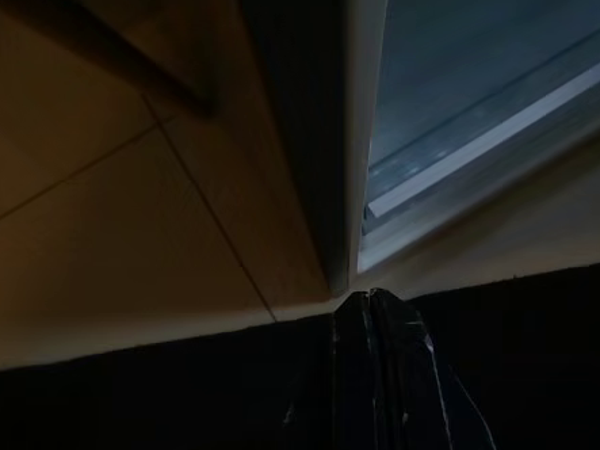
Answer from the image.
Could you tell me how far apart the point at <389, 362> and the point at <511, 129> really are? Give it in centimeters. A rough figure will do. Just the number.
35

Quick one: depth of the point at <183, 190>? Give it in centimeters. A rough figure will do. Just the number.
74

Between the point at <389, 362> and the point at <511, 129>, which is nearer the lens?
point at <389, 362>

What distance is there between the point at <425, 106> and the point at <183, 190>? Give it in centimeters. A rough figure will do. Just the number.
41

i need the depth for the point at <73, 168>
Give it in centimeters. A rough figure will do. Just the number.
78

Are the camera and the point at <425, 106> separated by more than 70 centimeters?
no

